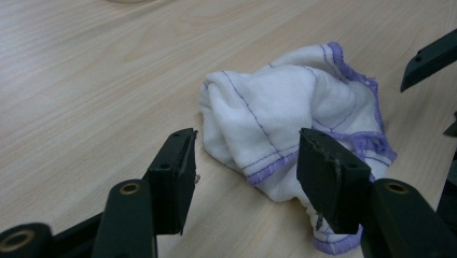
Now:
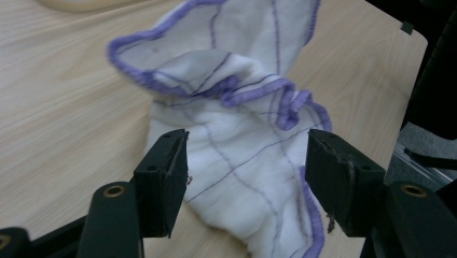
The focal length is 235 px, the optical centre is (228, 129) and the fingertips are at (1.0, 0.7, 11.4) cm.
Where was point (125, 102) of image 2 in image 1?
[182, 78]
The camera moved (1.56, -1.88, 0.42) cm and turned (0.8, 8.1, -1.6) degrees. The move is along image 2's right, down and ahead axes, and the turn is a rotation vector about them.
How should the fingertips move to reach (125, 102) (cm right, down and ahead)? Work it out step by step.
In image 1: (182, 78)
Lens distortion: small
Corrected for the turn = (182, 78) rotated by (-0.8, -8.1, 1.6) degrees = (148, 78)
Shift in y = 78 - 102 = -24 px
Pixels from centre = 78 - 129 = -51 px
Depth = (focal length · move down - pixels from centre · move ahead) / shift = (235 · (-1.88) - (-51) · 0.42) / (-24) = (-441.8 - (-21.42)) / (-24) = -420.38 / (-24) = 17.5 cm
Right of the camera = (x - centre x) · depth / focal length = (125 - 228) · 17.5 / 235 = -7.7 cm
Down from the camera = (y - centre y) · depth / focal length = (102 - 129) · 17.5 / 235 = -2.0 cm
Offset = (right, down, depth) - fingertips = (-7.7, -2.0, 17.5) - (1.0, 0.7, 11.4) = (-8.7, -2.7, 6.1) cm
Would the fingertips close on that exact spot? no
